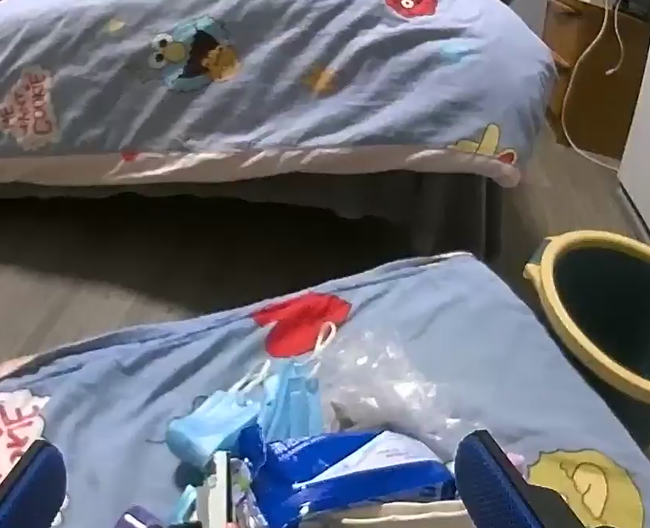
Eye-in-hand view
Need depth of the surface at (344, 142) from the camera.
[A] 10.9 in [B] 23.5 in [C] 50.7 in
B
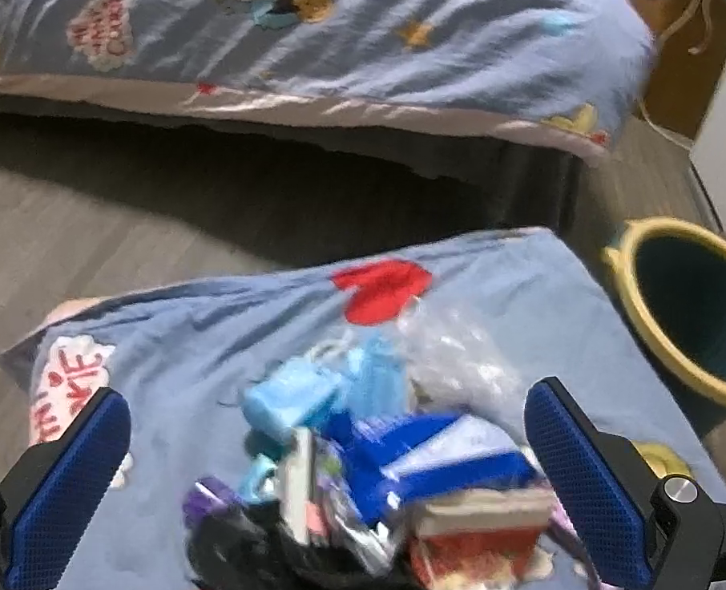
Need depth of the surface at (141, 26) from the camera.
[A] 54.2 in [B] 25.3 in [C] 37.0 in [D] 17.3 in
B
